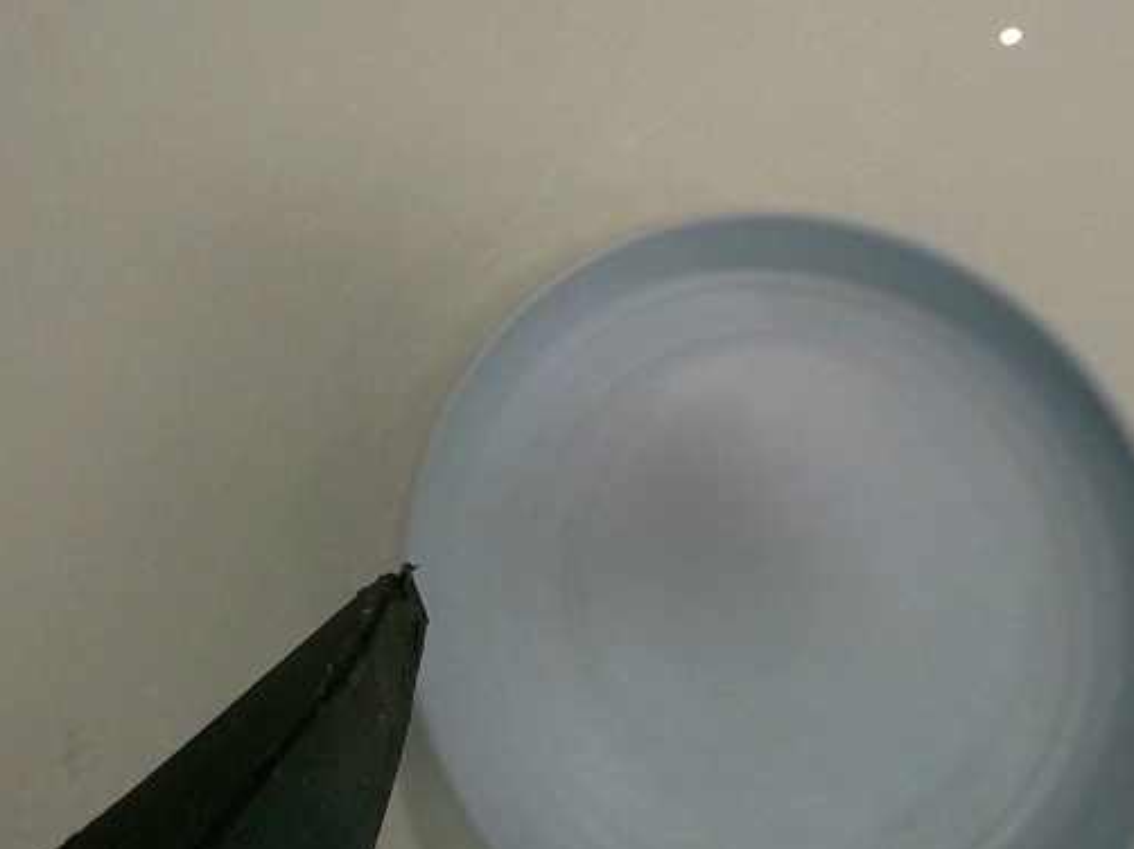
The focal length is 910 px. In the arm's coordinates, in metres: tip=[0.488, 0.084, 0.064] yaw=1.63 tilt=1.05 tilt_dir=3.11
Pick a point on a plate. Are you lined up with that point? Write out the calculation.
Plate: pixel (784, 538)
Where the gripper would land, going straight down: (614, 730)
Offset right in the image ≈ 0.044 m
Offset up in the image ≈ 0.051 m
Image right, in the arm's axes = (cos(yaw), sin(yaw)) = (cos(1.63), sin(1.63)) = (-0.059, 0.998)
Image up, in the arm's axes = (-sin(yaw), cos(yaw)) = (-0.998, -0.059)
Move = offset right × image right + offset up × image up = 0.044 × (-0.059, 0.998) + 0.051 × (-0.998, -0.059) = (-0.053, 0.041) m
New position = tip + move = (0.488, 0.084) + (-0.053, 0.041) = (0.435, 0.125) m
Distance to move = √((-0.053)² + 0.041²) = 0.067 m
Lined up (within 0.02 m)? 0.067 ≥ 0.02, so no
